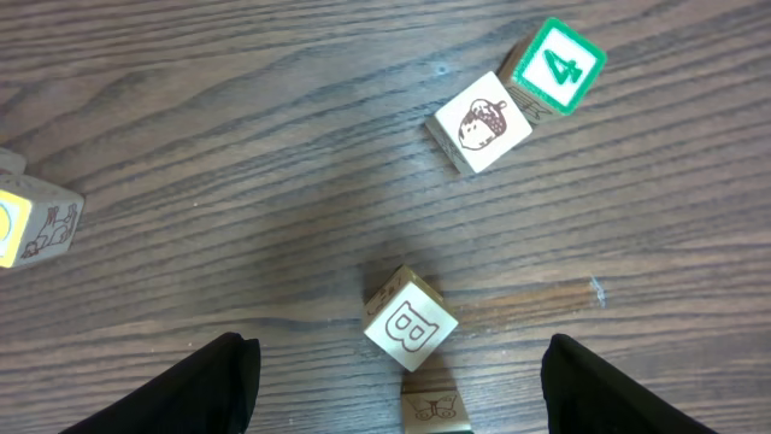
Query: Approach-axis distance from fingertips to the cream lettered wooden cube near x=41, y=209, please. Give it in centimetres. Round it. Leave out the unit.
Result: 7
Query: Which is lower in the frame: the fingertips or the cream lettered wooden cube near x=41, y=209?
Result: the fingertips
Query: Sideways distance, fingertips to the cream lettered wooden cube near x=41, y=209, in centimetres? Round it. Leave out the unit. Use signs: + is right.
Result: -14
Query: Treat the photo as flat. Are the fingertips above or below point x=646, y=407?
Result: above
